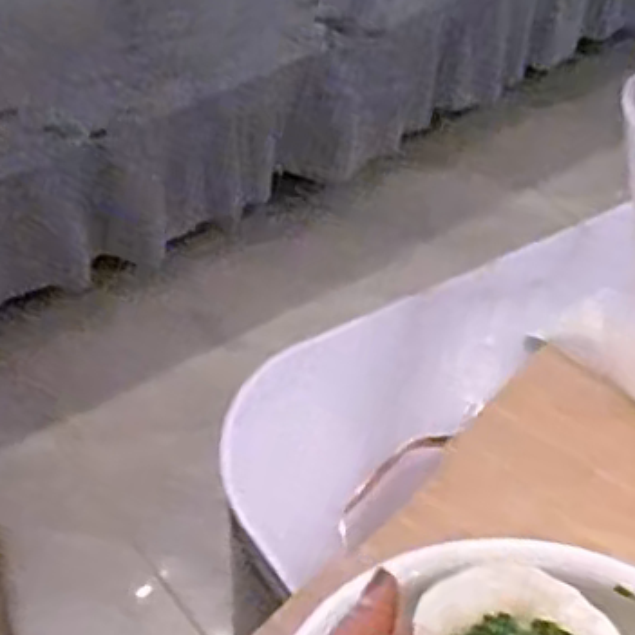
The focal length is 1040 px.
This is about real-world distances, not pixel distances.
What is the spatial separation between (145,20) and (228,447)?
75.5cm

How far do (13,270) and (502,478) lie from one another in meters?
0.853

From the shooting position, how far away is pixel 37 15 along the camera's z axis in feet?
3.727

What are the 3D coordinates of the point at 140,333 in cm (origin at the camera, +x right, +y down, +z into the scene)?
(-24.5, 2.4, 143.3)

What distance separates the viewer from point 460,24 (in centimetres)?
151.3

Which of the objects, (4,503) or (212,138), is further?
(212,138)

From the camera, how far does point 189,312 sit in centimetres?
146.3

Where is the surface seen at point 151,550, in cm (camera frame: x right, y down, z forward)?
(-19.6, 27.5, 119.8)

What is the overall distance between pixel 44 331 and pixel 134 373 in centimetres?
15.9

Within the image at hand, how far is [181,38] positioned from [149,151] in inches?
5.43

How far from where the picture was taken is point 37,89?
117.9 centimetres

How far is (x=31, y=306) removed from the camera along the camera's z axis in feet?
4.298

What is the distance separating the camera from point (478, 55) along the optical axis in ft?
5.121

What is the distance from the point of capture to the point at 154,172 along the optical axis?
1.332m

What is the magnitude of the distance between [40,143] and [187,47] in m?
0.211

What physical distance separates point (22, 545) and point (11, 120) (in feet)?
1.572

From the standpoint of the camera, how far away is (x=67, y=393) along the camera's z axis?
1.393 metres

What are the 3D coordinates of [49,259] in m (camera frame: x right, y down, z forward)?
(-0.332, -0.070, 1.294)

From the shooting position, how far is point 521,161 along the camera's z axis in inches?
66.67
